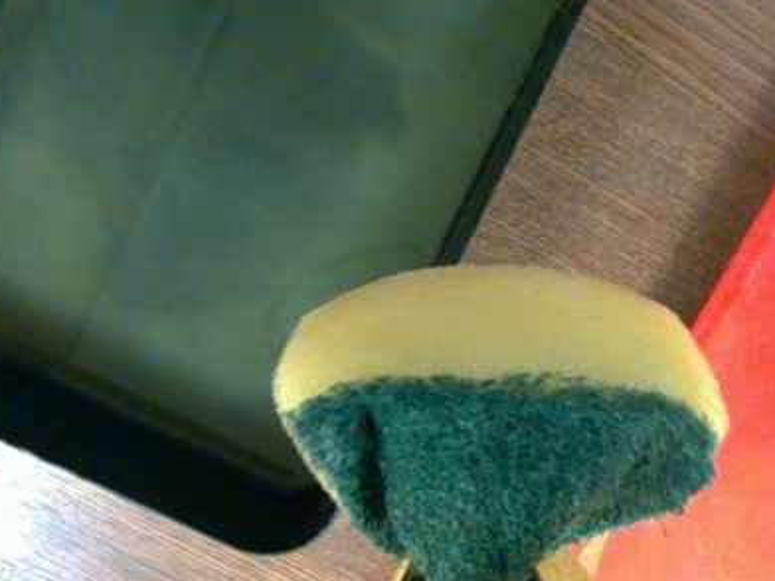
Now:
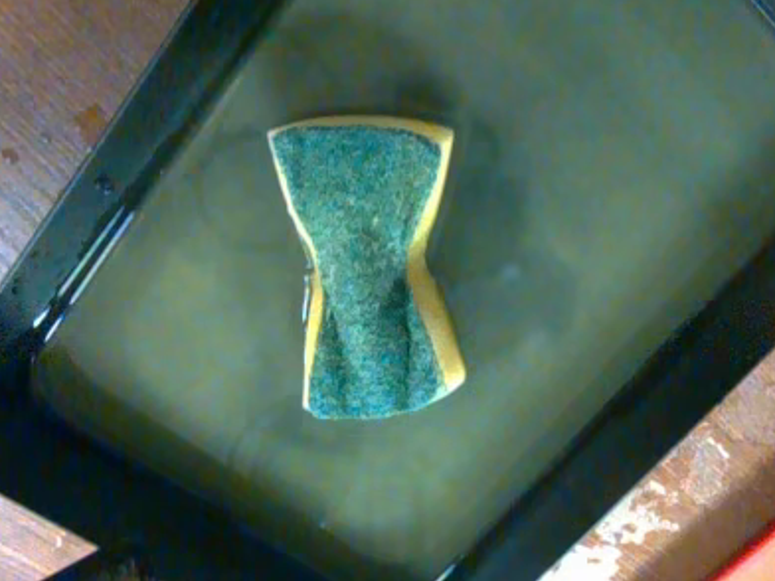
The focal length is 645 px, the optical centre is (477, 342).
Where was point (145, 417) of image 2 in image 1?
[16, 313]
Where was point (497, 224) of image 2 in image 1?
[301, 32]
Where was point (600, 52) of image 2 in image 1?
out of view
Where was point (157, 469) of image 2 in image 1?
[37, 368]
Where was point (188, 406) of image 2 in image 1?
[54, 292]
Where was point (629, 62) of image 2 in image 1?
out of view
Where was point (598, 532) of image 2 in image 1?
hidden
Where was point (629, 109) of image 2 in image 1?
out of view
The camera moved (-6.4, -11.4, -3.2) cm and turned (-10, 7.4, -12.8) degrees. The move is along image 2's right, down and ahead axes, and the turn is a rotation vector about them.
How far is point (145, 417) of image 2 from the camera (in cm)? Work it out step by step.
Same point in image 1: (16, 313)
Lens distortion: small
With the camera's turn undone = (16, 313) rotated by (10, -7.4, 12.8) degrees = (-111, 60)
Disparity in y = 60 − 417 = -357 px
Pixels from centre = 60 − 342 = -282 px
Depth = (focal length × move down − pixels from centre × move ahead) / disparity = (645 × (-11.4) − (-282) × (-3.2)) / (-357) = (-7353 − 902.4) / (-357) = -8255.4 / (-357) = 23.1 cm
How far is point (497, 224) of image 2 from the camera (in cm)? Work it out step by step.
Same point in image 1: (301, 32)
Lens distortion: small
With the camera's turn undone = (301, 32) rotated by (10, -7.4, 12.8) degrees = (282, -186)
Disparity in y = -186 − 224 = -410 px
Pixels from centre = -186 − 342 = -528 px
Depth = (focal length × move down − pixels from centre × move ahead) / disparity = (645 × (-11.4) − (-528) × (-3.2)) / (-410) = (-7353 − 1689.6) / (-410) = -9042.6 / (-410) = 22.1 cm
